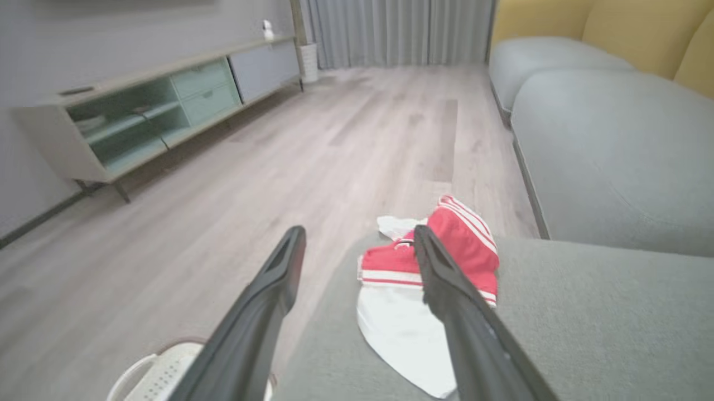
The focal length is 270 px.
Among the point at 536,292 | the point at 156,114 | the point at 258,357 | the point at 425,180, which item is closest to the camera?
the point at 258,357

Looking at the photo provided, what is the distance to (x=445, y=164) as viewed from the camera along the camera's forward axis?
4.329 ft

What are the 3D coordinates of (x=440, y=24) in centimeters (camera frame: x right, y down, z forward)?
(91.9, -208.7, 295.5)

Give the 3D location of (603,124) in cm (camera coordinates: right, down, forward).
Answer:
(65.6, -23.4, 69.8)

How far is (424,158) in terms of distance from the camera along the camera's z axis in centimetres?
138.6

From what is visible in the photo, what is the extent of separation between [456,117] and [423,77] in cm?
120.5

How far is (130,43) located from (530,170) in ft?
7.14

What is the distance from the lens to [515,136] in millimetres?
1219

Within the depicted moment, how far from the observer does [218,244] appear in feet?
3.33

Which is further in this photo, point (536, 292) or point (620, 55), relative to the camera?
point (620, 55)

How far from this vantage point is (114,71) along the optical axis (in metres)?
1.45

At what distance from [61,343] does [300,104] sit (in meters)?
2.14

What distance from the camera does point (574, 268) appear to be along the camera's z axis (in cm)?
34.1

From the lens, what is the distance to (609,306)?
0.949 ft

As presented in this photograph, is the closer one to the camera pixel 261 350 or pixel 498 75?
pixel 261 350

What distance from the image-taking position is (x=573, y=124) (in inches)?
30.15

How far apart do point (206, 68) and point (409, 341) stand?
193.8cm

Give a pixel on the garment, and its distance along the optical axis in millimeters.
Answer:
(401, 328), 289 millimeters
